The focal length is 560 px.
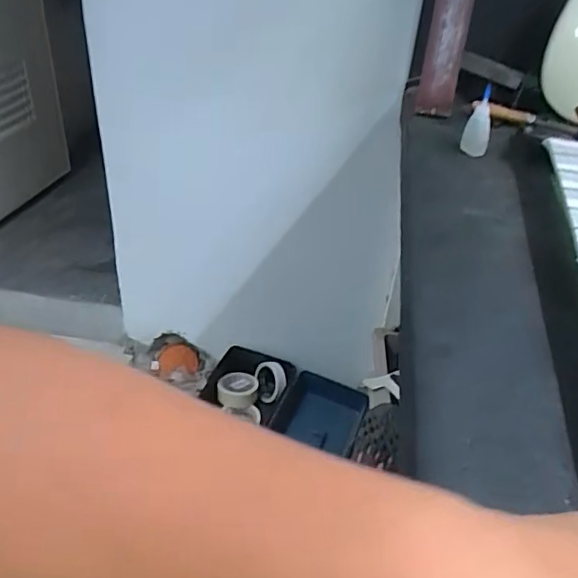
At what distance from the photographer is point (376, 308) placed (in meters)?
1.243

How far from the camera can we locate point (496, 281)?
46.4cm

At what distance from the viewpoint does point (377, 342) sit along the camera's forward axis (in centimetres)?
129.4

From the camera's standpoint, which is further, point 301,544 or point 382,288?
point 382,288

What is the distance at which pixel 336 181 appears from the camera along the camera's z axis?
1042 millimetres

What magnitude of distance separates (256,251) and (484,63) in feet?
3.077

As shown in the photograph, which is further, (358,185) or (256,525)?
(358,185)

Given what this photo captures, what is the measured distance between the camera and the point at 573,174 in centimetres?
58.1

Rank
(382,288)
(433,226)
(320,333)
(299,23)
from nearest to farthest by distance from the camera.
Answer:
(299,23)
(433,226)
(382,288)
(320,333)

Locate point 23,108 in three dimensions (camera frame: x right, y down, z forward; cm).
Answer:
(-84.7, -57.7, 178.5)

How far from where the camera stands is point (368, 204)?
1069 millimetres

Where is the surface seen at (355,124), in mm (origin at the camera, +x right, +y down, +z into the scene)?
(108, -266, 901)

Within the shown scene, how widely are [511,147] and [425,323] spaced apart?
41.4cm

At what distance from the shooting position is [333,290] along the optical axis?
130.9 cm

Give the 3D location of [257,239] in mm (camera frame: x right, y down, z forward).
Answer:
(-90, -142, 1603)

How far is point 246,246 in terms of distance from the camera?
1.667 m

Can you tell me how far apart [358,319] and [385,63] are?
640 millimetres

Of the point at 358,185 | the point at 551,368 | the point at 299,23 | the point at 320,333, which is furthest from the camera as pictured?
the point at 320,333

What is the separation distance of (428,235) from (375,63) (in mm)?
341

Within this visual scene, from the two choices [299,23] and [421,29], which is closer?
[299,23]

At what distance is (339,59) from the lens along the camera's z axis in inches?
25.78

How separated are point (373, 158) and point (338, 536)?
0.892 m

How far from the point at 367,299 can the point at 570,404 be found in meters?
0.864
